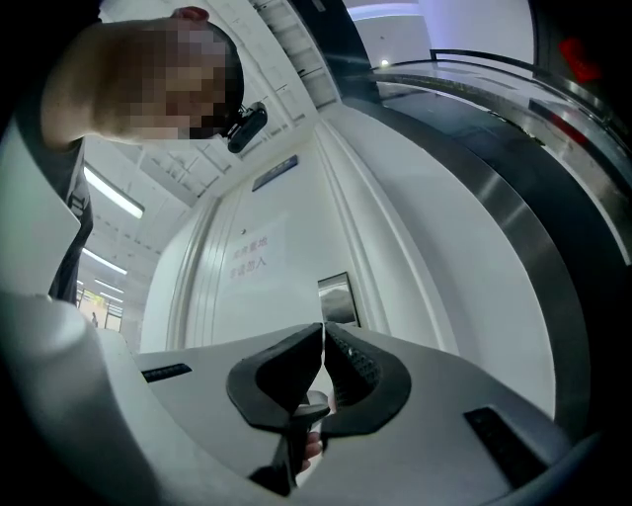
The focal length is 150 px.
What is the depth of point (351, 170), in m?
0.371
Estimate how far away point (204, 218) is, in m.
0.811
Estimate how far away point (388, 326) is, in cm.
19.2
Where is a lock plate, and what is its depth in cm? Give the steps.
Pixel: (338, 300)
Edge pixels: (321, 305), (353, 298)
Size in the image = √((353 − 321)² + (305 − 298)²) = 33 px
Real size ≈ 6.5 cm
Distance = focal length × real size ÷ size in the image = 150 × 6.5 ÷ 33 = 29.5 cm
